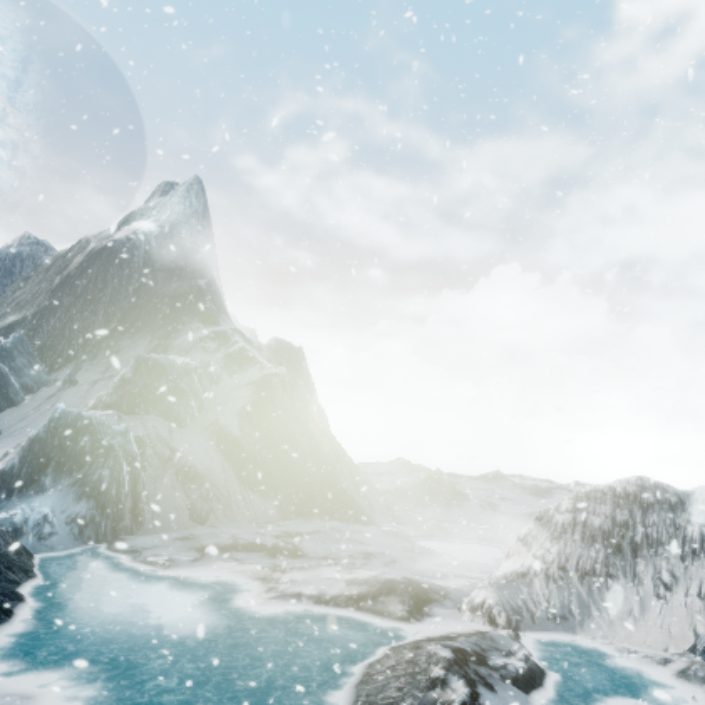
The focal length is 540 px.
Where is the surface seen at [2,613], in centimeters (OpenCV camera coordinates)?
(-914, 697, 1437)

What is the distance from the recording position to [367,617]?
16330 millimetres

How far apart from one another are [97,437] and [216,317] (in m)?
23.4

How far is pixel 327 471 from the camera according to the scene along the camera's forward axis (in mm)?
38075

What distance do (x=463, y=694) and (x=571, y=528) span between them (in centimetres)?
1110

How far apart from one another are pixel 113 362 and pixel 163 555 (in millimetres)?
26985

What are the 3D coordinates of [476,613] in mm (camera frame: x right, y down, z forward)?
(4078, 8598, 16403)

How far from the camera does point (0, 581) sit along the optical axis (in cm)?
1702

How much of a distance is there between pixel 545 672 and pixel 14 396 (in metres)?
40.3

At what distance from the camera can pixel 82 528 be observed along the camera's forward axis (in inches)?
962

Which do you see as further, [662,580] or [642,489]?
[642,489]

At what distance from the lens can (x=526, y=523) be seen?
41.5m

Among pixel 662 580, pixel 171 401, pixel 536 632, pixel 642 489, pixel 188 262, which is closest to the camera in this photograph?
pixel 536 632

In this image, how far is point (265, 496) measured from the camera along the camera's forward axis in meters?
33.4

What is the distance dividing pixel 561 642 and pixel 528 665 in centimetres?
384

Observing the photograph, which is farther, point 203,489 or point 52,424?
point 203,489

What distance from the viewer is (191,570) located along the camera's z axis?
819 inches

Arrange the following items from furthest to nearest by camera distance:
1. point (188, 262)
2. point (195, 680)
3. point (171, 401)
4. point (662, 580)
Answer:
point (188, 262) → point (171, 401) → point (662, 580) → point (195, 680)

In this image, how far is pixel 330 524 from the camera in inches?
1303

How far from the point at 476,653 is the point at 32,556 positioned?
1758 cm

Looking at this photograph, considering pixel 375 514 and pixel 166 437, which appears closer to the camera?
pixel 166 437

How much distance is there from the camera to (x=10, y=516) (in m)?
22.2

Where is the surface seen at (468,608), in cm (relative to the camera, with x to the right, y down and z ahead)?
(392, 869, 1694)
